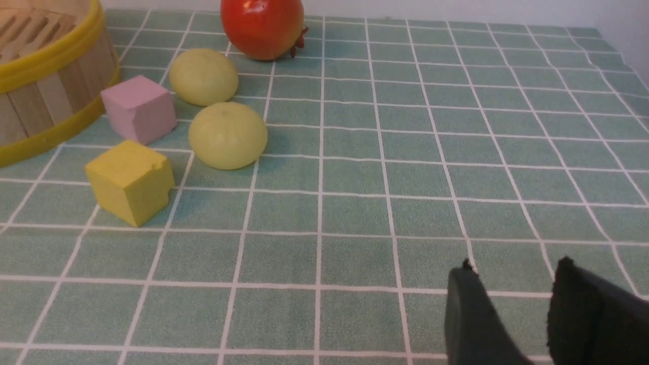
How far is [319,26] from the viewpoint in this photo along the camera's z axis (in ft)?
1.753

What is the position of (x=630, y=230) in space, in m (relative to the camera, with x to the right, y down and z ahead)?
(0.205, 0.027, 0.320)

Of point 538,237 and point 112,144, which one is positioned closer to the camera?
point 538,237

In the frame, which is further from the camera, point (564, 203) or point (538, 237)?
point (564, 203)

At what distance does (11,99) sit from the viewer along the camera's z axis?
0.310 meters

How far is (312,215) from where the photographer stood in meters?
0.314

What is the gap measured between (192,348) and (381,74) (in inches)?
12.66

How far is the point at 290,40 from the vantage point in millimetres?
439

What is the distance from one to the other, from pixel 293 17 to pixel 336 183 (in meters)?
0.178

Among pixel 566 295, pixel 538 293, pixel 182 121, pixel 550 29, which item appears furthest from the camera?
pixel 550 29

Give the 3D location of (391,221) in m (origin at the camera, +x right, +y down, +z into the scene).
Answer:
(0.039, 0.021, 0.315)

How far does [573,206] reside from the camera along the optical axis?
1.100ft

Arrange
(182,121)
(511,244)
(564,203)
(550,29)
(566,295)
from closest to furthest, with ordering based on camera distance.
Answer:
(566,295), (511,244), (564,203), (182,121), (550,29)

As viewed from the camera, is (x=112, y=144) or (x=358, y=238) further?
(x=112, y=144)

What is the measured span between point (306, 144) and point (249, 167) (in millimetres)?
52

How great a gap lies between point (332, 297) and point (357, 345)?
0.032 metres

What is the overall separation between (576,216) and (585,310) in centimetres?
25.4

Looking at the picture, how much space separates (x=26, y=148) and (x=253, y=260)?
7.66 inches

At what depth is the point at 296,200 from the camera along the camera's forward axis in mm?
323

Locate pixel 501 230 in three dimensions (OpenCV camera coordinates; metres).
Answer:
(0.114, 0.027, 0.314)

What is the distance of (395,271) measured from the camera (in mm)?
283

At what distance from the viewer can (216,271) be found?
275mm

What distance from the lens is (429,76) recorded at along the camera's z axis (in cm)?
46.6
